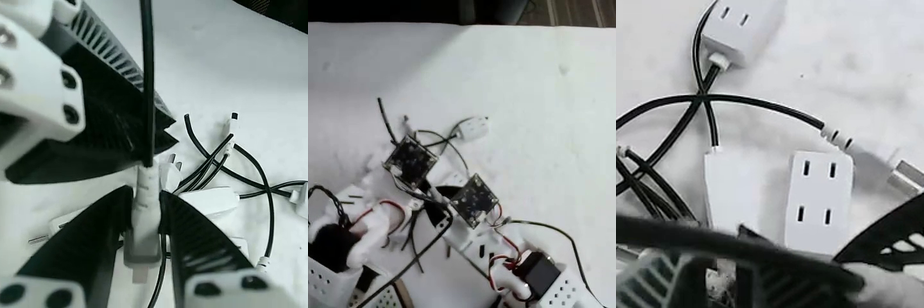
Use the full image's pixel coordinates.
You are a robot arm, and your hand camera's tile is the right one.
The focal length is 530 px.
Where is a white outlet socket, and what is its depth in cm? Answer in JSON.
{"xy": [818, 202], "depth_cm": 24.9}
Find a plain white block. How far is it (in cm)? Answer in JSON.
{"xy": [734, 187], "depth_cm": 25.7}
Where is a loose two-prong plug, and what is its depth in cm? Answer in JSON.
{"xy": [896, 170], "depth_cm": 25.5}
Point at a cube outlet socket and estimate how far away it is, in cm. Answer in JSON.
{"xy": [741, 16], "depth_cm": 28.3}
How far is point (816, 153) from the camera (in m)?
0.258
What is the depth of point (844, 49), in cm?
28.6
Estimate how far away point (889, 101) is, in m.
0.270
